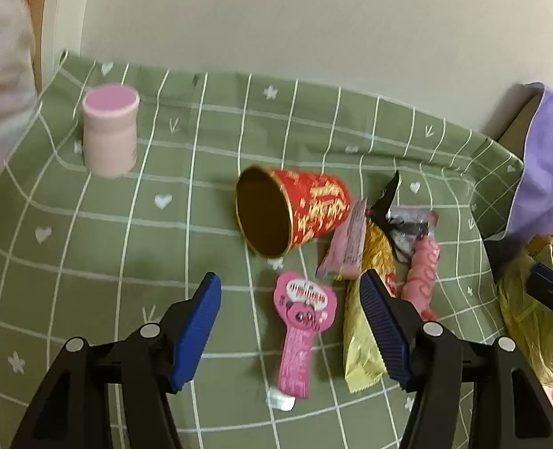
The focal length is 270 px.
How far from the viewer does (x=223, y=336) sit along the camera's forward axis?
169 mm

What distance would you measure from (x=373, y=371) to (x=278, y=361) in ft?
0.227

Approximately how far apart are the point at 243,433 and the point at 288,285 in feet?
0.357

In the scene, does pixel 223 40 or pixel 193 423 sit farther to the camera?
pixel 223 40

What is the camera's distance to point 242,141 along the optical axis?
281 millimetres

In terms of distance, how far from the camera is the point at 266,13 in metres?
0.205

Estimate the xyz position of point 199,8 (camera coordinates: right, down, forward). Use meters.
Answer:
(-0.076, -0.203, 0.191)

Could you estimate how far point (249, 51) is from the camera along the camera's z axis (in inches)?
9.26

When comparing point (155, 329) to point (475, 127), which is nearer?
point (155, 329)

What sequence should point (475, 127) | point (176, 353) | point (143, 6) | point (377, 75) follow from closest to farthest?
1. point (176, 353)
2. point (143, 6)
3. point (377, 75)
4. point (475, 127)

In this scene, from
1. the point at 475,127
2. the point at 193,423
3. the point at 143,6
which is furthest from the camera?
the point at 475,127

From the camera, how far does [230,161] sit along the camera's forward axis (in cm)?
27.0

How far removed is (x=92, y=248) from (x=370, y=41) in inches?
12.75

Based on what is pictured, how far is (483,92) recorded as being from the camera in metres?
0.279

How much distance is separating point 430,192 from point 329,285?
0.196 m

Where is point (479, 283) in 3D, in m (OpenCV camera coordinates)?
(0.294, 0.089, 0.309)

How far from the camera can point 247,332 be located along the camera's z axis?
0.581ft

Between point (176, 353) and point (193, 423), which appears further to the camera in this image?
point (193, 423)

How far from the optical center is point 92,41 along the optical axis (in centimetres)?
18.6

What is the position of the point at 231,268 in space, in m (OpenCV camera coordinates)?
(-0.035, 0.033, 0.203)

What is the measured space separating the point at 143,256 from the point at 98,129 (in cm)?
10.3

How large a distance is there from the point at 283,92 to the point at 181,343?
10.18 inches

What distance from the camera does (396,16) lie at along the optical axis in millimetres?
205
